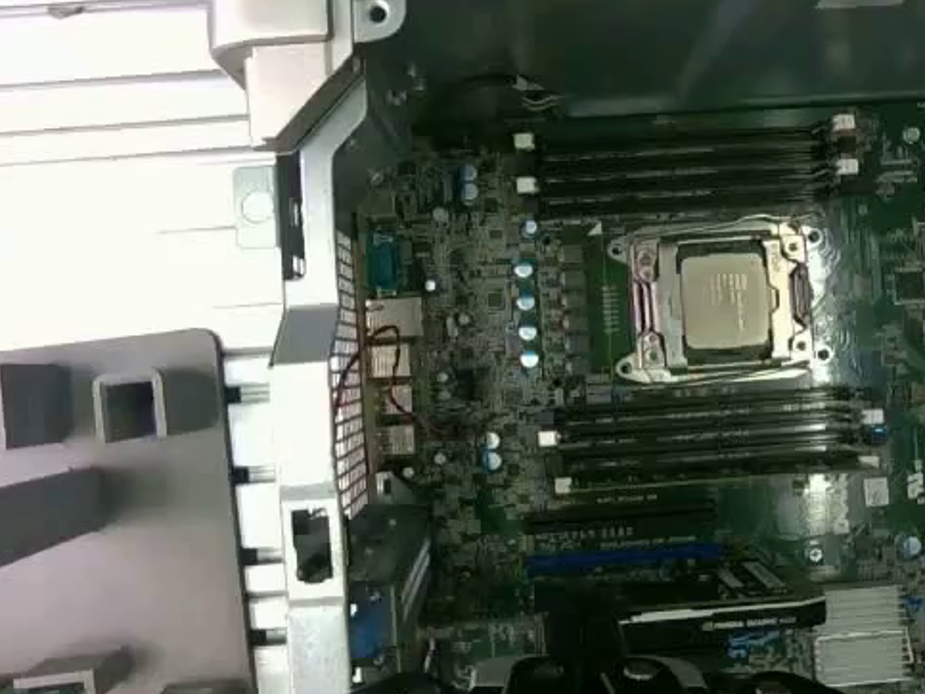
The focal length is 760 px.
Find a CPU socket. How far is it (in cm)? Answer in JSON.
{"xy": [719, 290], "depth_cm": 35.2}
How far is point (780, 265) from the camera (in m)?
0.355
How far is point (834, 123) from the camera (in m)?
0.347
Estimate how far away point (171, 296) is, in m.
0.373
